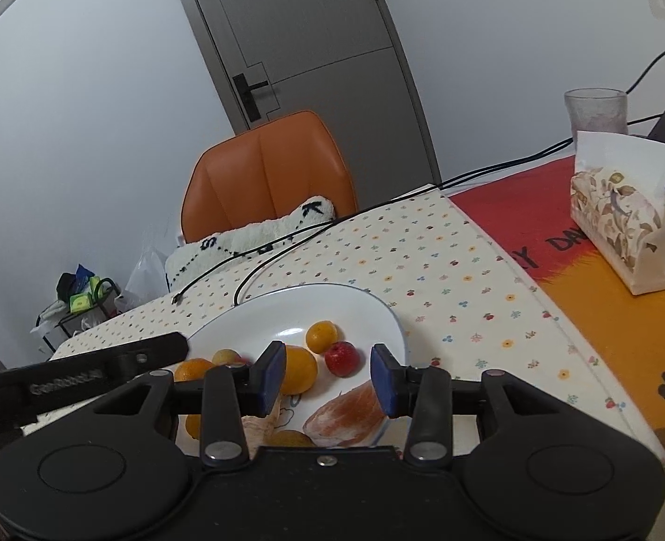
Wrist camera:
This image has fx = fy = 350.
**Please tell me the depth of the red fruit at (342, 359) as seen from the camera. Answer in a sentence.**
Measured from the camera, the red fruit at (342, 359) is 9.1 inches away.

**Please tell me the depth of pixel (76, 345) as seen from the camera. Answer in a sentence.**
Measured from the camera, pixel (76, 345) is 18.4 inches away.

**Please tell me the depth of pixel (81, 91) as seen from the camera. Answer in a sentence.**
Measured from the camera, pixel (81, 91) is 48.9 inches away.

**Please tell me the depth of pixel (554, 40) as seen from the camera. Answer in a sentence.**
Measured from the camera, pixel (554, 40) is 21.5 inches away.

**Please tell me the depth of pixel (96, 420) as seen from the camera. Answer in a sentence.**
Measured from the camera, pixel (96, 420) is 2.2 inches away.

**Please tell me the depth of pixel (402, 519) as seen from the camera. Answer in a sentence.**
Measured from the camera, pixel (402, 519) is 1.6 inches away.

